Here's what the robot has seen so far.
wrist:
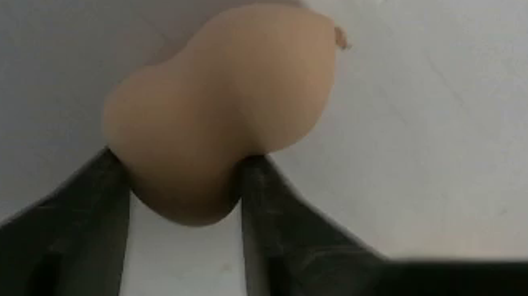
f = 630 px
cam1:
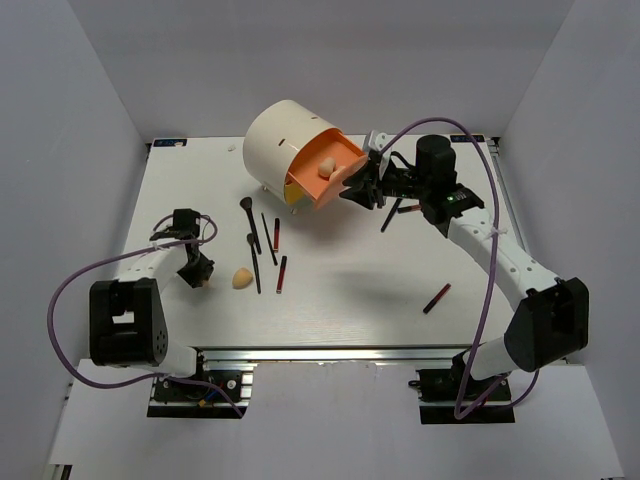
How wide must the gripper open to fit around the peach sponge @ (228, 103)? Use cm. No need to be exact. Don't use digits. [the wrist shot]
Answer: three centimetres
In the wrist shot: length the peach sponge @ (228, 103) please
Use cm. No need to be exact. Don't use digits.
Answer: five centimetres
